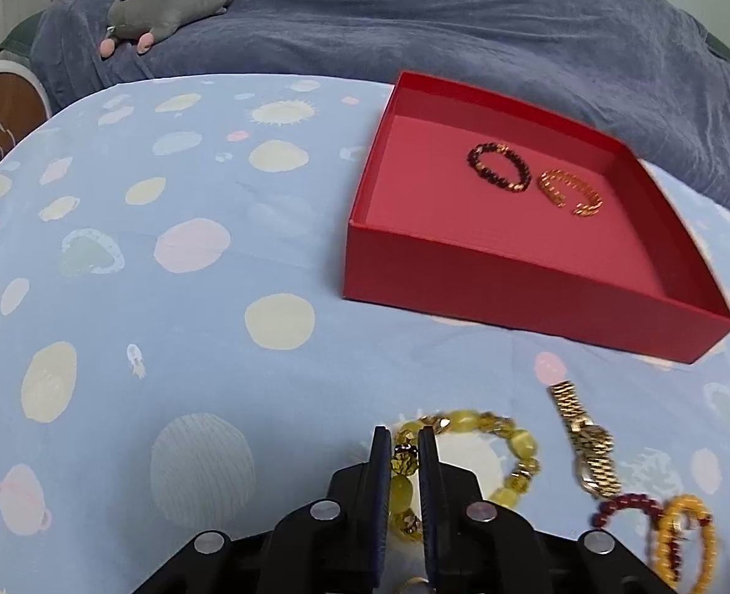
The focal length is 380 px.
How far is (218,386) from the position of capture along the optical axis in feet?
0.510

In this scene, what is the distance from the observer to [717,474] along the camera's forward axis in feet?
0.448

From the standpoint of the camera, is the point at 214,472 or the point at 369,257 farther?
the point at 369,257

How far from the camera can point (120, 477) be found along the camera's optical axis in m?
0.122

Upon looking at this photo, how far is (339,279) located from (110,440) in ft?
0.460

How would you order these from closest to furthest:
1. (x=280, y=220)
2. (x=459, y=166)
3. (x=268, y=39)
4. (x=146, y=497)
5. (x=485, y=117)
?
(x=146, y=497) < (x=280, y=220) < (x=459, y=166) < (x=485, y=117) < (x=268, y=39)

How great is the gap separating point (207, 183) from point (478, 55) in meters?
0.796

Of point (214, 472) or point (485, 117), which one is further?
point (485, 117)

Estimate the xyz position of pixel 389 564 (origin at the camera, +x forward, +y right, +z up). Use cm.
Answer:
(11.5, 0.7, -9.8)

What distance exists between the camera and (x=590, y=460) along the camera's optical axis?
0.142 meters

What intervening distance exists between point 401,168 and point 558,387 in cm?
19.2

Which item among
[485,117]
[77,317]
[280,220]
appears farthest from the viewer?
[485,117]

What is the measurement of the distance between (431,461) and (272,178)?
224 millimetres

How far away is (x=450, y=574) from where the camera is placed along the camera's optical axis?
56mm

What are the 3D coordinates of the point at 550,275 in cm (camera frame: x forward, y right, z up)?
(15.5, 8.2, 1.1)

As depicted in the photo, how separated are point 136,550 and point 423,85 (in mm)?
386

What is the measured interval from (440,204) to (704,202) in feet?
1.576

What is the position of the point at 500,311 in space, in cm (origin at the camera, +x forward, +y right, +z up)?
(18.1, 6.7, -0.7)

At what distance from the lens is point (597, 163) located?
329 millimetres

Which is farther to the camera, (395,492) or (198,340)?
(198,340)

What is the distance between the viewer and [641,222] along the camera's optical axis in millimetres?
270

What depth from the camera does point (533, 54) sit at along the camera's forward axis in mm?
865

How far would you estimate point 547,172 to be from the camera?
11.82 inches
